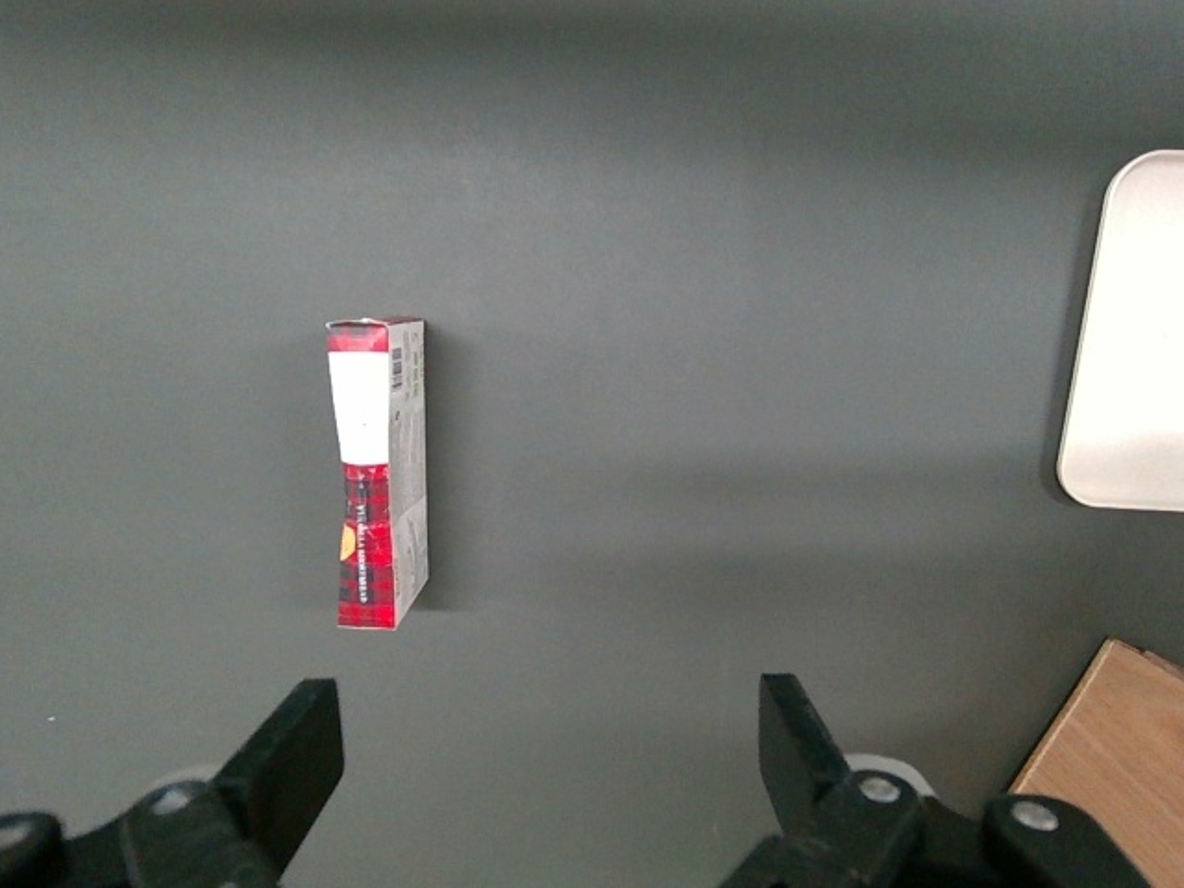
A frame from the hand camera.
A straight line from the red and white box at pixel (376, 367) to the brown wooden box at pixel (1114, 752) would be 600 mm long.
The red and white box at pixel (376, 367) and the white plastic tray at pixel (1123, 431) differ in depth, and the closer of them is the red and white box.
